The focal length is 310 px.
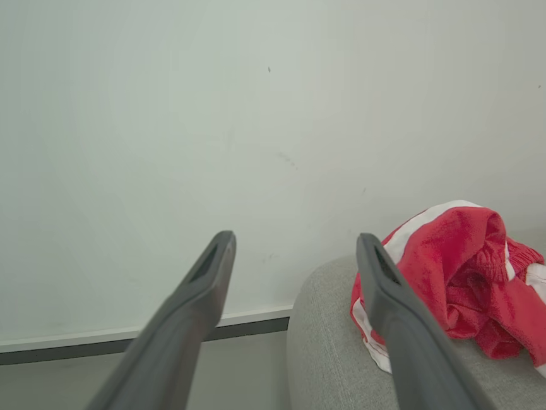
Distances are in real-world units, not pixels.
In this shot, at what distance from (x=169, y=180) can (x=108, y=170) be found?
0.351 ft

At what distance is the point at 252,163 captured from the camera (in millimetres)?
604

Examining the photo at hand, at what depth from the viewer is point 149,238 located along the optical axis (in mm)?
648

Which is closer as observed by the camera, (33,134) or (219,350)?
(33,134)

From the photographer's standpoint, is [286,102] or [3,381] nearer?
[286,102]

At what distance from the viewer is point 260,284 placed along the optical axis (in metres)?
0.707

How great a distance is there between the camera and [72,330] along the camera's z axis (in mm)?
720

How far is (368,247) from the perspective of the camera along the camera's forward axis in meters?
0.092

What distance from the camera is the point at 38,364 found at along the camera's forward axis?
28.79 inches

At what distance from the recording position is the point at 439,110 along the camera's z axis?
0.586 metres

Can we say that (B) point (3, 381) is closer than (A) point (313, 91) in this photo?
No

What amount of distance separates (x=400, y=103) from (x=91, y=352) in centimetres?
88.1

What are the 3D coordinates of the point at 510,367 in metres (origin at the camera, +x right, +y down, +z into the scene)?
(0.187, 0.129, 0.217)

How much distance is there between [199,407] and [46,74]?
650 mm

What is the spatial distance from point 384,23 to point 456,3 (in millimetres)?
134

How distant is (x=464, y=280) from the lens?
23.8cm

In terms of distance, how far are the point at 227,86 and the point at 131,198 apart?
278 millimetres

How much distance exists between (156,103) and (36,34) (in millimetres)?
200

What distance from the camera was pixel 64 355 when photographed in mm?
741

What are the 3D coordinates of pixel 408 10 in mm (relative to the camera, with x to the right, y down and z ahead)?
(231, -335, 521)

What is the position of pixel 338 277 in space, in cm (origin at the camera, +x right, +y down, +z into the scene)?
(8.4, 9.5, 39.4)
